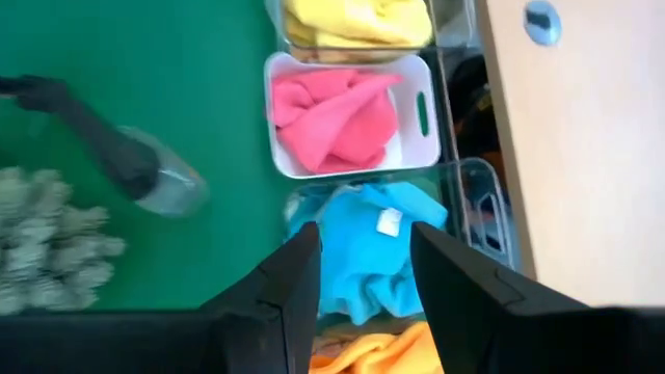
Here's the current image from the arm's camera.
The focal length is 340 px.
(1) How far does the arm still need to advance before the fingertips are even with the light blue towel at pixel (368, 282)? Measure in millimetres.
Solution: About 192 millimetres
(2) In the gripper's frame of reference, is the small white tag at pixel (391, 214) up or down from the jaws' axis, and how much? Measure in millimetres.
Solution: Down: 93 millimetres
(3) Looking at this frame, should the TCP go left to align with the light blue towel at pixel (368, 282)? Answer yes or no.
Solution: No
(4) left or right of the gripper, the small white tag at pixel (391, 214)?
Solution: Right
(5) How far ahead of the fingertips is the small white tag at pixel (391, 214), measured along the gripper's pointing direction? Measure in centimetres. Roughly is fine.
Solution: About 22 centimetres
